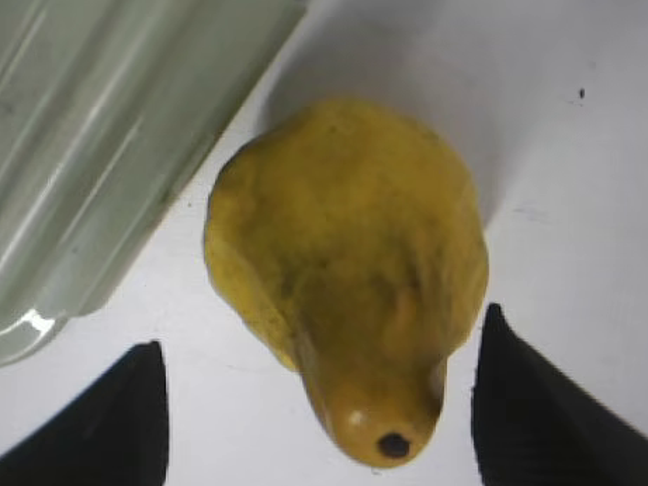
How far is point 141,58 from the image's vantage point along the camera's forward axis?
0.134m

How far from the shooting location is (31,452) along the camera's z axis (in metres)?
0.083

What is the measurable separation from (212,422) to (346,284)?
11.1cm

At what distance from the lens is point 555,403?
93 mm

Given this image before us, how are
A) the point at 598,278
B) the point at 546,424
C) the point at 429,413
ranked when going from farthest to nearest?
the point at 598,278
the point at 429,413
the point at 546,424

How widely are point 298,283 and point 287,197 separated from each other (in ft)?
0.064

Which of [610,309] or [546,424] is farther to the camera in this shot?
[610,309]

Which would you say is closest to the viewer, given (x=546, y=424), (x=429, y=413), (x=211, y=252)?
(x=546, y=424)

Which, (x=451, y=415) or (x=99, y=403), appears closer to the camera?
(x=99, y=403)

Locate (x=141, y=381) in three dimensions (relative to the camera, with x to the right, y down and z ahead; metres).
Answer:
(-0.027, 0.020, 0.102)

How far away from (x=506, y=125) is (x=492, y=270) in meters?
0.043

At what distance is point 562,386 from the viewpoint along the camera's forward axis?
0.322 ft

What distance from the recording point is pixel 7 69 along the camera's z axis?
13.6cm

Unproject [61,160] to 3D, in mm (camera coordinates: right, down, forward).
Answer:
(-53, -17, 141)

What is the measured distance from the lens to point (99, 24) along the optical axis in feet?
0.434

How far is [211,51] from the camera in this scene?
0.136m

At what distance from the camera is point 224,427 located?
22.8cm

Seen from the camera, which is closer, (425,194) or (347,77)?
(425,194)

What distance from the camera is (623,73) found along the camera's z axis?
0.619ft

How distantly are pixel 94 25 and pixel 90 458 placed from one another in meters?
0.084

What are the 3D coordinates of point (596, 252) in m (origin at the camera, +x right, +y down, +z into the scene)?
(0.081, 0.003, 0.204)

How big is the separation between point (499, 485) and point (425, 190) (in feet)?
0.213
